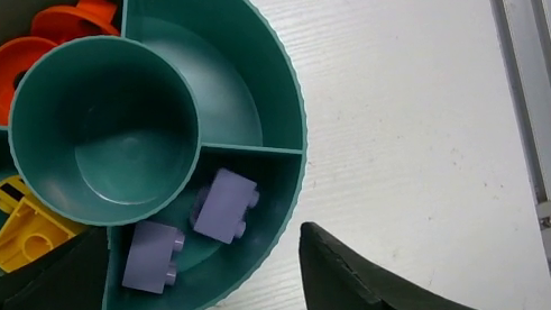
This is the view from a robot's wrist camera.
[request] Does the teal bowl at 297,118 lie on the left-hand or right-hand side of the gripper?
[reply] right
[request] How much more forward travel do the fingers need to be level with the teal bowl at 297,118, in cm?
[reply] 5.4
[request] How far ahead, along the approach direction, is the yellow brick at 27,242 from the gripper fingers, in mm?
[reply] 19
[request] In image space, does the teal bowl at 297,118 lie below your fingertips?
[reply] no
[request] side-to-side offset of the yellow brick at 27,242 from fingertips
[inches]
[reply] 3.0 to the left
